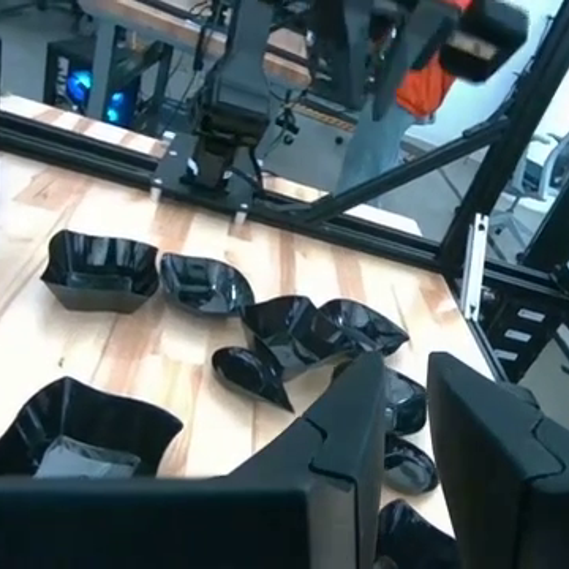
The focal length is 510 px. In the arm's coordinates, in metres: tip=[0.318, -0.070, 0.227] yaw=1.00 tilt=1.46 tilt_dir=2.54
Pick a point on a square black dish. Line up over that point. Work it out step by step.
Square black dish: at (100, 275)
Where the gripper would land: below the picture
Offset right in the picture ≈ -0.201 m
Offset up in the picture ≈ 0.340 m
Picture right, in the arm's axes = (cos(yaw), sin(yaw)) = (cos(1.00), sin(1.00)) = (0.540, 0.841)
Picture up, in the arm's axes = (-sin(yaw), cos(yaw)) = (-0.841, 0.540)
Move = offset right · picture right + offset up · picture up = -0.201 · (0.540, 0.841) + 0.340 · (-0.841, 0.540) = (-0.394, 0.015) m
Target = tip + move = (0.318, -0.070) + (-0.394, 0.015) = (-0.076, -0.055) m
Distance to move = √((-0.394)² + 0.015²) = 0.394 m
Lined up before the move (within 0.02 m)? 0.394 ≥ 0.02, so no
